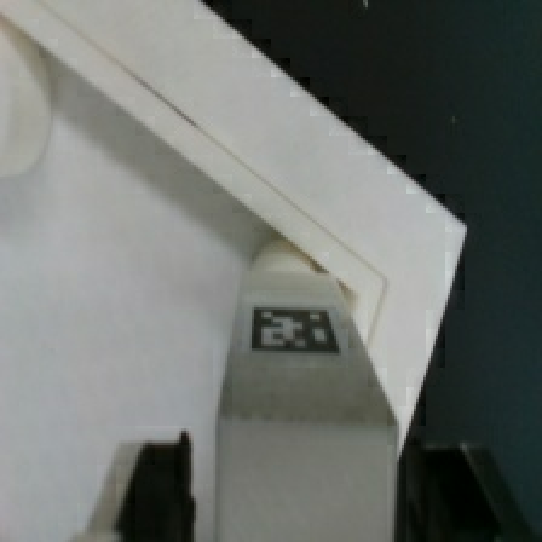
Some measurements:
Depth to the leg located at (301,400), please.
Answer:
Along the camera's viewing axis, the leg located at (301,400) is 6.4cm out.
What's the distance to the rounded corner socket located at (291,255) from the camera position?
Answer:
The rounded corner socket located at (291,255) lies at roughly 14.2cm from the camera.
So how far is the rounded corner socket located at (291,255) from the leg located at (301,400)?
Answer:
A straight line from the rounded corner socket located at (291,255) to the leg located at (301,400) would be 7.9cm long.
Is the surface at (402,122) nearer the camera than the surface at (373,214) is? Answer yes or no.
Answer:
No.
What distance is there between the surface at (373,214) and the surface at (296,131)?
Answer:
The surface at (373,214) and the surface at (296,131) sit about 3.1cm from each other.
